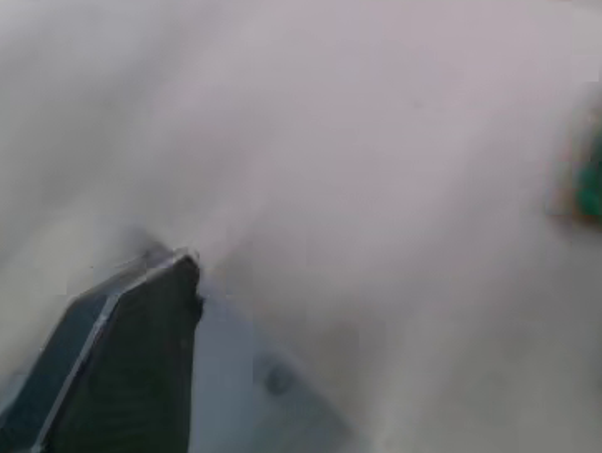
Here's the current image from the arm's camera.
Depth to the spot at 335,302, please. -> Approximately 21.5 cm.
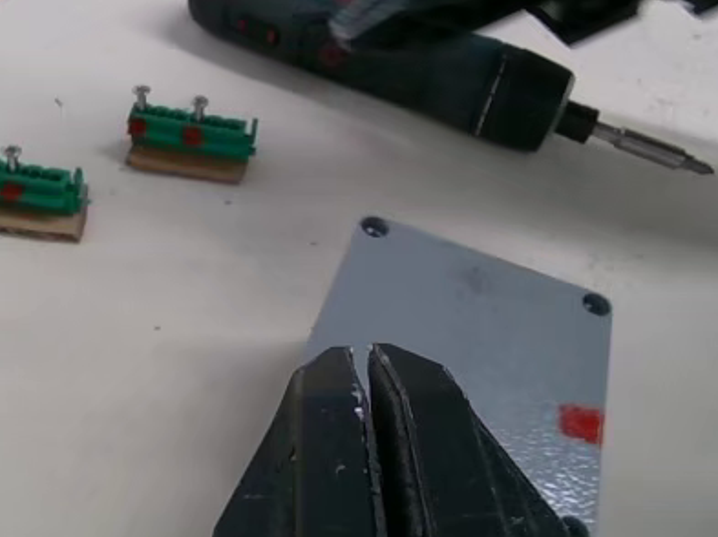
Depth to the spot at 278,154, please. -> Approximately 28.1 cm.
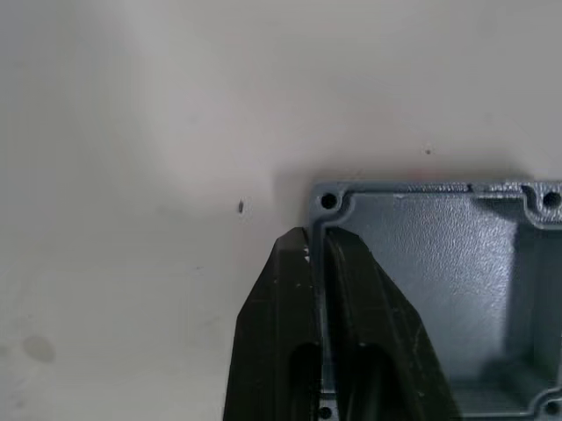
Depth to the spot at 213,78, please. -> Approximately 9.4 cm.
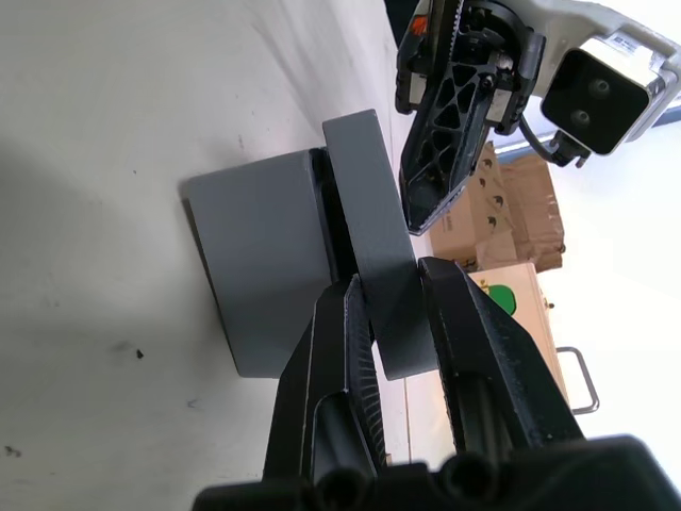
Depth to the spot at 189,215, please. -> Approximately 12.6 cm.
